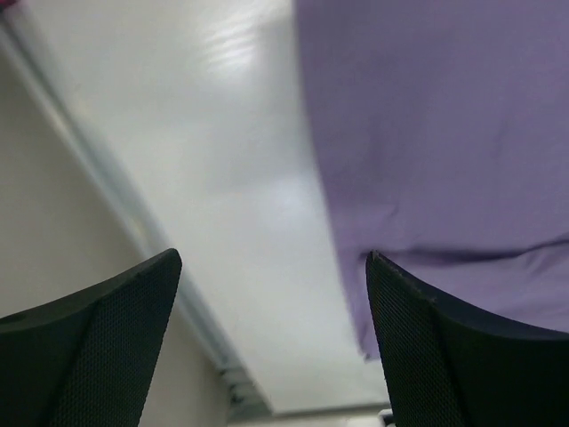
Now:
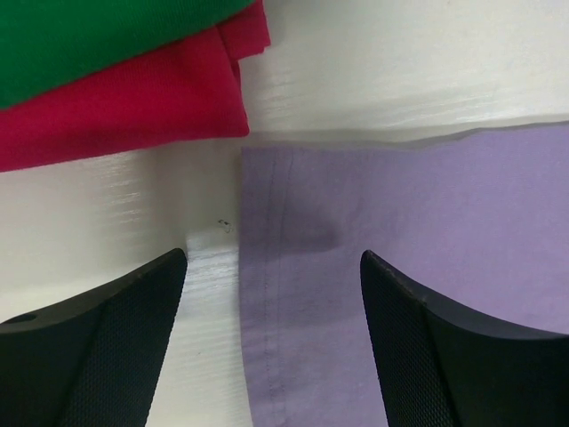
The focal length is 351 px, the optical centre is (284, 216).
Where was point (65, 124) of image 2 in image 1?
out of view
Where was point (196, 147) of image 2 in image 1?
out of view
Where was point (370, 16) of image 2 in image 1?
out of view
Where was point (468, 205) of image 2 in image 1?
out of view
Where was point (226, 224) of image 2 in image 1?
out of view
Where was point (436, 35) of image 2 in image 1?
out of view
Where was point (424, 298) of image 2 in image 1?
on the gripper
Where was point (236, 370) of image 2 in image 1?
[305, 123]
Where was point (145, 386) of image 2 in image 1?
on the gripper
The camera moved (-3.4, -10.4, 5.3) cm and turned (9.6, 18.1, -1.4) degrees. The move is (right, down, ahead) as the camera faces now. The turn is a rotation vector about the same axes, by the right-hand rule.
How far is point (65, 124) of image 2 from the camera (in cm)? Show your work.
In image 1: out of view, so can't triangulate
Depth by eye ≈ 9.5 cm
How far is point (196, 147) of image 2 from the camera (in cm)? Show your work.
In image 1: out of view, so can't triangulate
Depth by eye ≈ 13.6 cm
